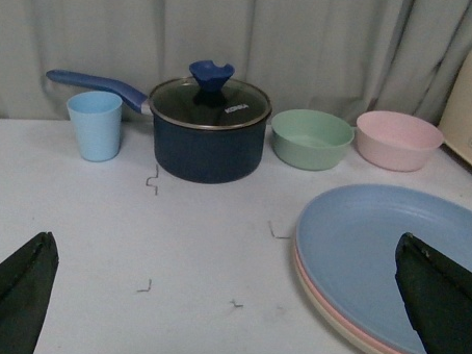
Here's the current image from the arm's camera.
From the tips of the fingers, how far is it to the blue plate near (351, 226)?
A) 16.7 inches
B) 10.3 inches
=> A)
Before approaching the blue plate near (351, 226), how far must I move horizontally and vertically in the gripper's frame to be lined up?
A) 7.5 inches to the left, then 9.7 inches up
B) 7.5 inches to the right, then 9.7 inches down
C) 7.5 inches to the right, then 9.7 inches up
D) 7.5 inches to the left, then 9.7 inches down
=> B)
